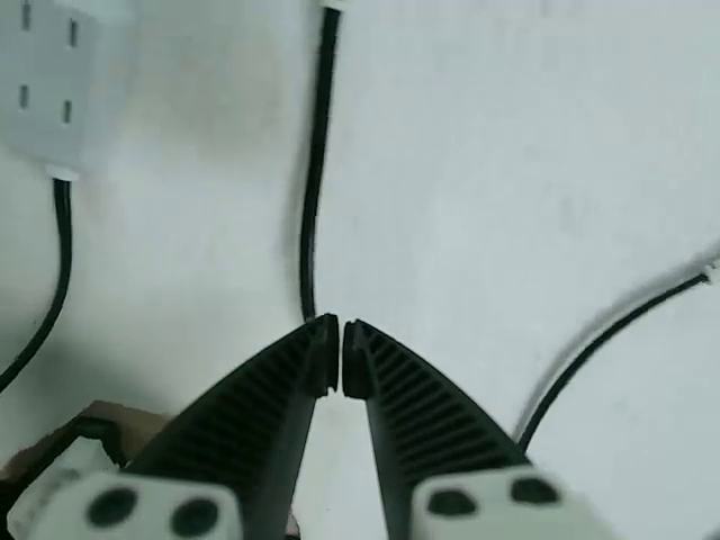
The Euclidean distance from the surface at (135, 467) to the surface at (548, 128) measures 15.6 centimeters.
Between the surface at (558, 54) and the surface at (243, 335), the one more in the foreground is the surface at (558, 54).
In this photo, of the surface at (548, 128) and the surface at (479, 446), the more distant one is the surface at (548, 128).
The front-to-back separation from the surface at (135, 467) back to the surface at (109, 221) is 9.8 centimeters.
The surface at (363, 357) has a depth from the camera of 12.2 centimeters.
